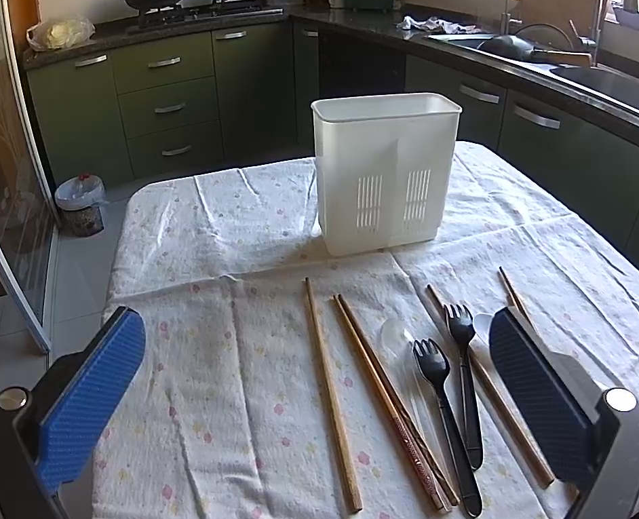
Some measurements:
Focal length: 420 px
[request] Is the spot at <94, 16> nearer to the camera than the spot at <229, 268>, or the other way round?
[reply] spot at <229, 268>
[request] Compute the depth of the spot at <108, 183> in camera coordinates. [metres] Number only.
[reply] 1.86
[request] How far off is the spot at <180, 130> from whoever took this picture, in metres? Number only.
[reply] 1.87
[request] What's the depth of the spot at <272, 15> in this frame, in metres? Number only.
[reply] 1.71
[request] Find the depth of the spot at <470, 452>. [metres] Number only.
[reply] 0.28
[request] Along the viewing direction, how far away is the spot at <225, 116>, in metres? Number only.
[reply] 1.93
